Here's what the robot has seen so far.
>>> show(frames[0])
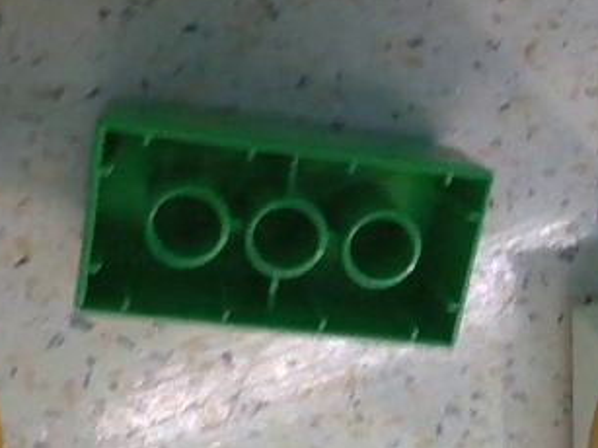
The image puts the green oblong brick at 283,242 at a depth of 128 millimetres.
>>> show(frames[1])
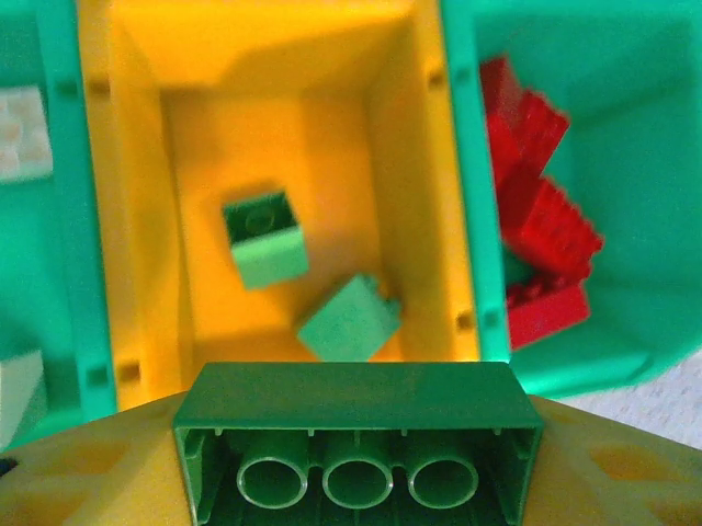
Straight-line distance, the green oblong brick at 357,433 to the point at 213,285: 147 millimetres.
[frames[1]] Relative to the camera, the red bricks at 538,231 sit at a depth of 200 millimetres.
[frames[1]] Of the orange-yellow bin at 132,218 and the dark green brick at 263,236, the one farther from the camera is the dark green brick.
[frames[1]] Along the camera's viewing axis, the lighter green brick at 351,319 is 190 millimetres out.
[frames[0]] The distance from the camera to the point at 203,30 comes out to 131 millimetres.
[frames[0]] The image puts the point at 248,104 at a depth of 137 millimetres.
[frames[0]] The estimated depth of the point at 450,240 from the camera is 129 millimetres.
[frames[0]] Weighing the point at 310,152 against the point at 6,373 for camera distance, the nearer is the point at 310,152.
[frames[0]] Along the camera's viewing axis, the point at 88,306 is 120 millimetres out.
